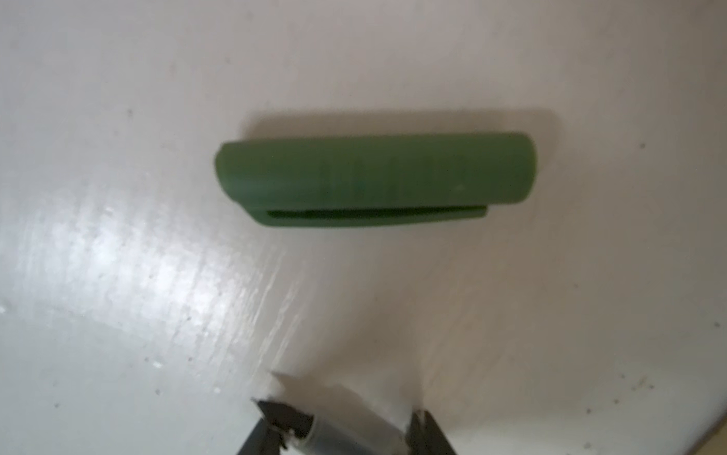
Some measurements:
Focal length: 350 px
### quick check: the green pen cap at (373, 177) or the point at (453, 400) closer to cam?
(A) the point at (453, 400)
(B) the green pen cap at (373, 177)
(B) the green pen cap at (373, 177)

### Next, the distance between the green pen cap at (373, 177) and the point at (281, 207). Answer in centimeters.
1.9 centimeters

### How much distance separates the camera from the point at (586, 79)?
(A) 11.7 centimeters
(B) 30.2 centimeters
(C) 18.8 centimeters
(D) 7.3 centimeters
(D) 7.3 centimeters

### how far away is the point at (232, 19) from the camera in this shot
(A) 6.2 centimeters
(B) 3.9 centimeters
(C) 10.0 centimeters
(A) 6.2 centimeters

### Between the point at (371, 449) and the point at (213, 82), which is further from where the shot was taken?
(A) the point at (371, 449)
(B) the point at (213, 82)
(A) the point at (371, 449)

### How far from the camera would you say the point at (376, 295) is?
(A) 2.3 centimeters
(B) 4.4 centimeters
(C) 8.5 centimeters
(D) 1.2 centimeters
(C) 8.5 centimeters

